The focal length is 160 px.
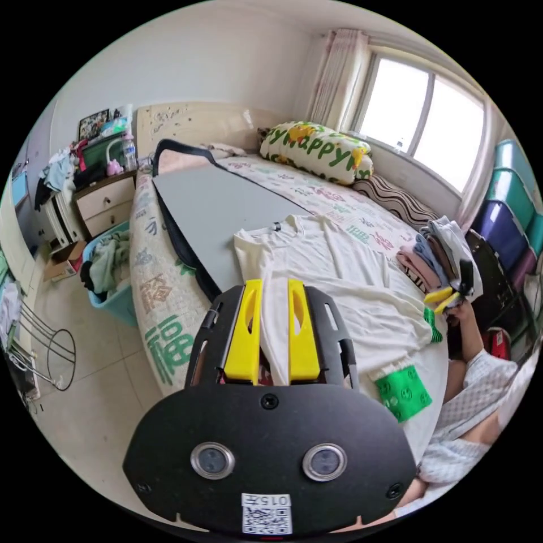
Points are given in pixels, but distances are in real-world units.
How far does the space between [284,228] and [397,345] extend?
1.381 feet

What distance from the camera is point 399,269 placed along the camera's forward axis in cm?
49.9

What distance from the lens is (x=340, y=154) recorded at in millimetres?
1022

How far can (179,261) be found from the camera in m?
0.342

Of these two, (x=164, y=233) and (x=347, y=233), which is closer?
(x=164, y=233)

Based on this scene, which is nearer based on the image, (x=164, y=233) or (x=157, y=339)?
(x=157, y=339)

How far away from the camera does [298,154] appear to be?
1.202 m

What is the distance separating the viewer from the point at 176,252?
347mm

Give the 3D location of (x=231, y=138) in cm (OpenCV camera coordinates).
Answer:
(-46.8, -153.6, 132.5)

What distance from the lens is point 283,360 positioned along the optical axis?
0.225 metres

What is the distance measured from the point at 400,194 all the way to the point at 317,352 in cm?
168.6

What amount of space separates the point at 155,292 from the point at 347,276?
444 mm

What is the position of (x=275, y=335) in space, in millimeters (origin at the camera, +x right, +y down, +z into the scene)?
(4, 97, 251)

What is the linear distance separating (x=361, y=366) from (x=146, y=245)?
1.918ft

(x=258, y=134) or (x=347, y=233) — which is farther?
(x=258, y=134)

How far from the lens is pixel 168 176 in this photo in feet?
2.382

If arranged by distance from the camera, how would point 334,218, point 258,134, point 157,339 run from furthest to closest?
point 258,134
point 334,218
point 157,339

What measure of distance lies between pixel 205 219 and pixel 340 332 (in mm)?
482

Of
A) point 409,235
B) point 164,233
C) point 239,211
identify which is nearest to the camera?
point 164,233

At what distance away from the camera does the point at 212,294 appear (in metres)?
0.289

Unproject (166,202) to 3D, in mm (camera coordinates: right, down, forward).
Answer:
(-415, -287, 493)

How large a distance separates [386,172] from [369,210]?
3.050 ft

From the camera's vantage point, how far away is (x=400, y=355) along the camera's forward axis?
0.217m
